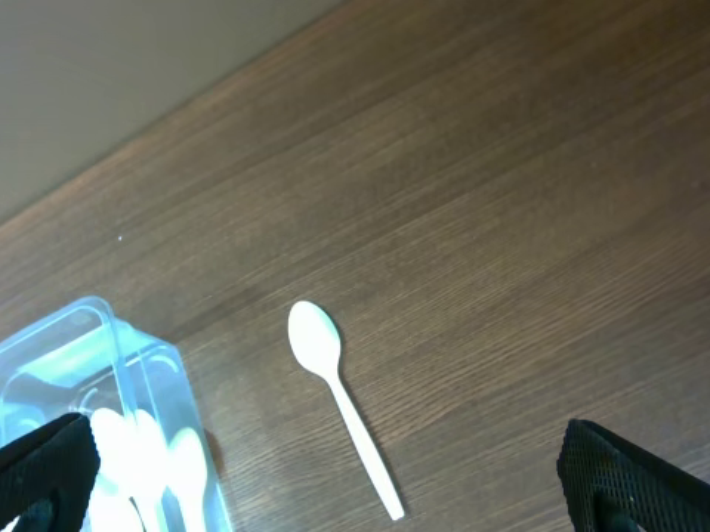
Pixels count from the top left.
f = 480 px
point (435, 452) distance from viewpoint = 12.8 in
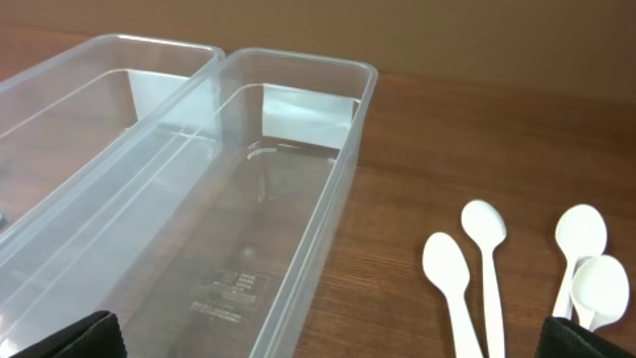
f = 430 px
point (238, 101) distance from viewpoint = 16.1 in
